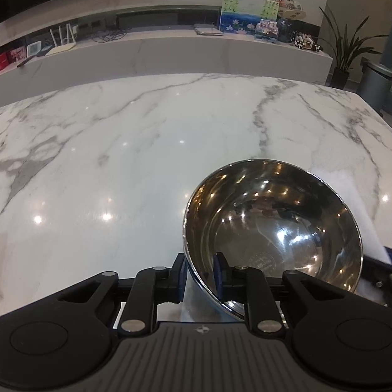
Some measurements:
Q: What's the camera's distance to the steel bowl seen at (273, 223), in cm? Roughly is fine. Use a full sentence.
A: Relative to the camera, the steel bowl seen at (273, 223) sits at a depth of 18 centimetres.
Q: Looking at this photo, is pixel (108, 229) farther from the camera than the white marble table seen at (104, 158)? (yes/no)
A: no
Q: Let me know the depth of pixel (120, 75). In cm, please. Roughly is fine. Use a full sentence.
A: Seen from the camera, pixel (120, 75) lies at a depth of 121 centimetres.
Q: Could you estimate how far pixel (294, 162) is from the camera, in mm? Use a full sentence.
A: From where the picture was taken, pixel (294, 162) is about 287 millimetres away.
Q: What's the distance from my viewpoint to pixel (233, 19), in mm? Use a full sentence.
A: Pixel (233, 19) is at a depth of 1177 millimetres.
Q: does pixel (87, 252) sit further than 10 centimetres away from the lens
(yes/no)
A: yes
